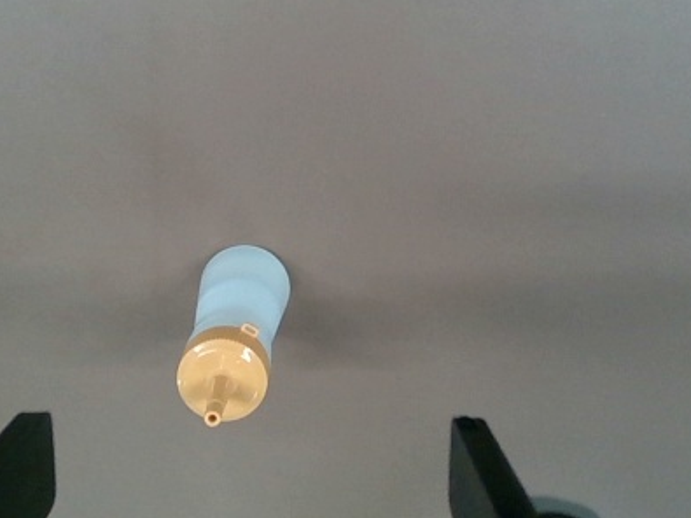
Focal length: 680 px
Hey, is the bottle @ 242,319 within 10 cm of your fingertips right now? (Y/N)
Answer: N.
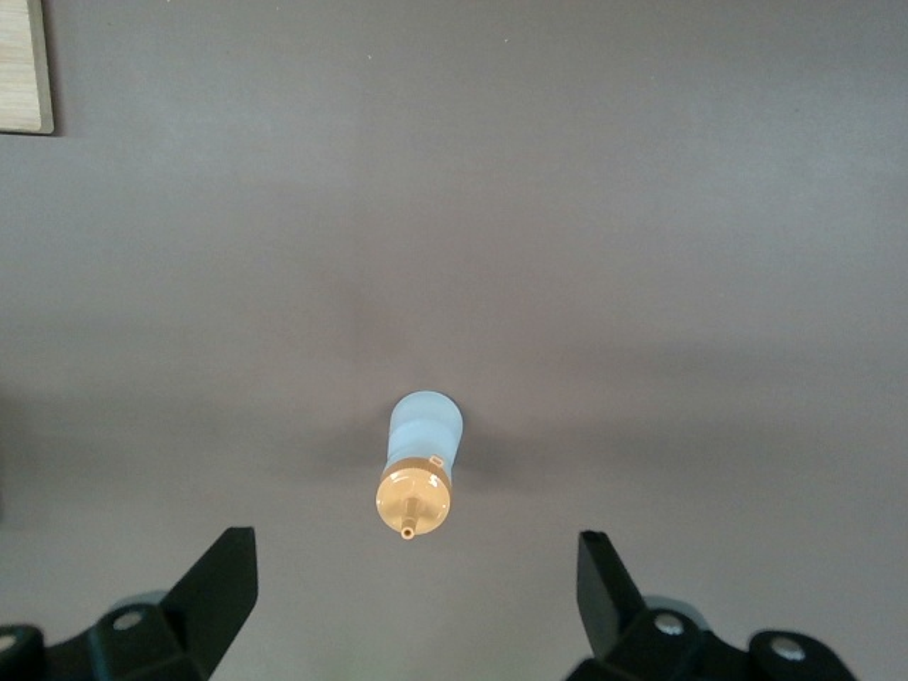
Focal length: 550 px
Hey, is the bottle @ 424,433 within 59 cm of your fingertips right now? (Y/N)
Answer: Y.
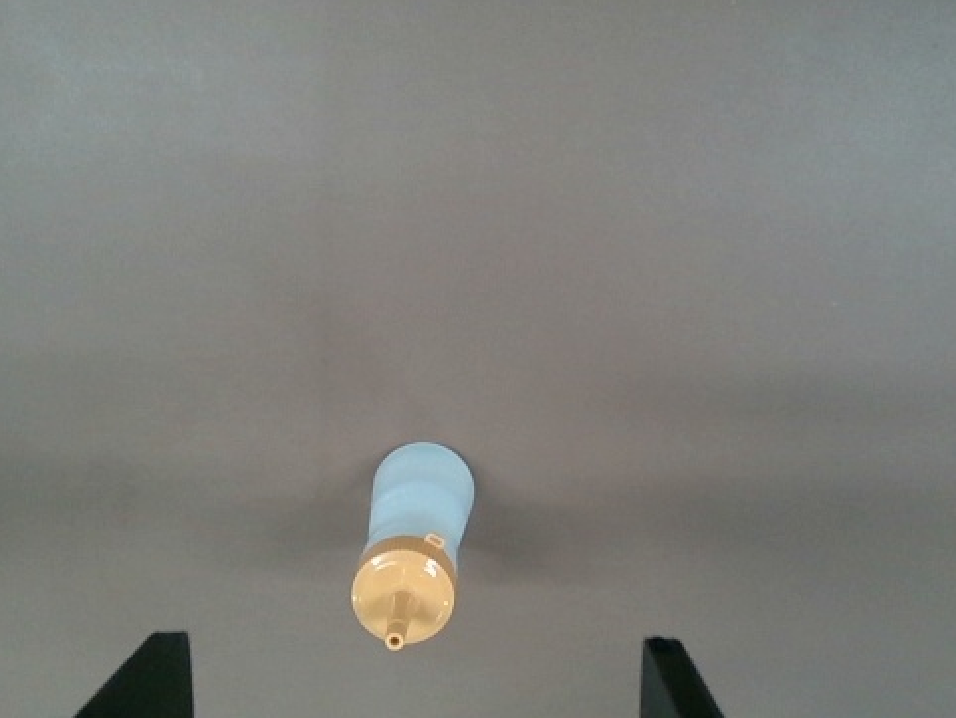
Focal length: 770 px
Hey, is the bottle @ 417,532 within 58 cm of your fingertips right now? (Y/N)
Answer: Y.
